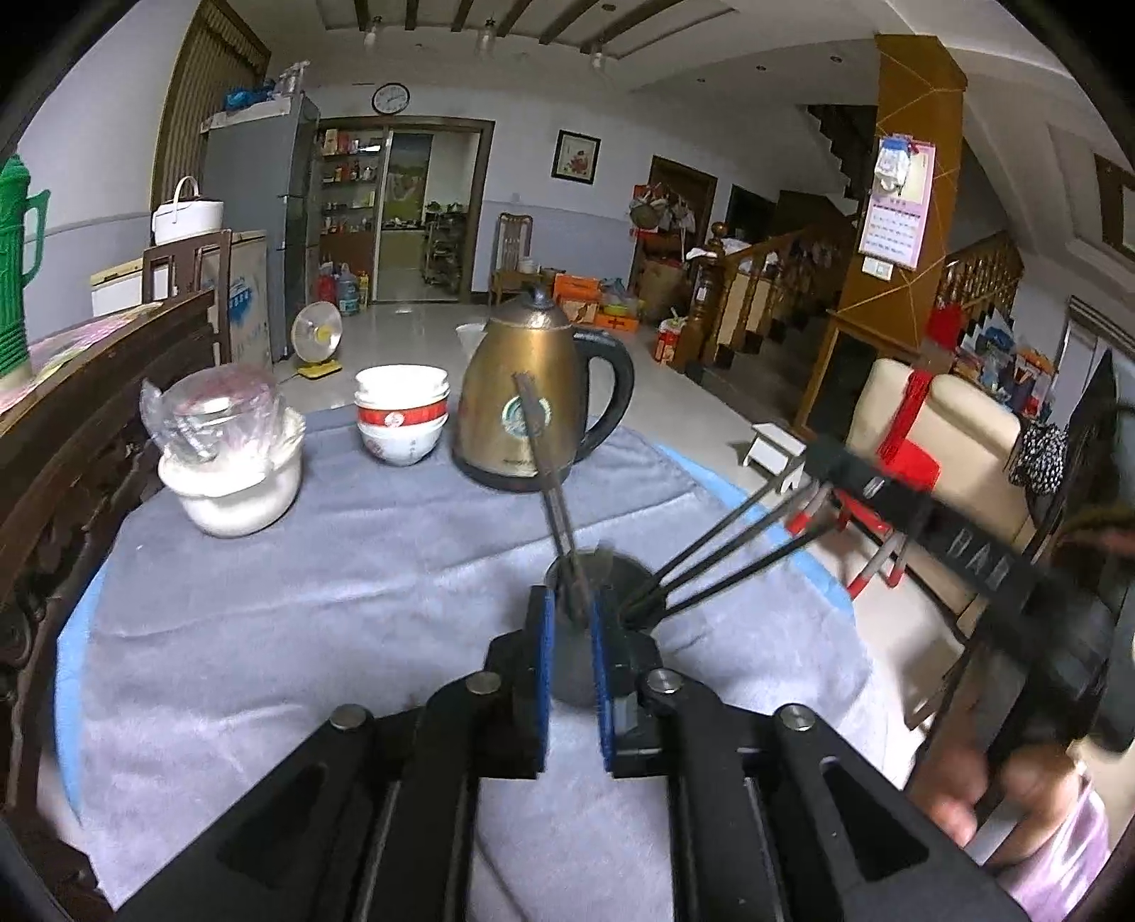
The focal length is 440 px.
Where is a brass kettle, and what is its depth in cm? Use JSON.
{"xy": [530, 334], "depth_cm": 44.7}
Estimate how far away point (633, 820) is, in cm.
22.8
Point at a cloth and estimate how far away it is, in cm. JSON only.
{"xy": [380, 590], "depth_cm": 36.2}
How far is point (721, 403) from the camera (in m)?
2.80
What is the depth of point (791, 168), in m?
3.97
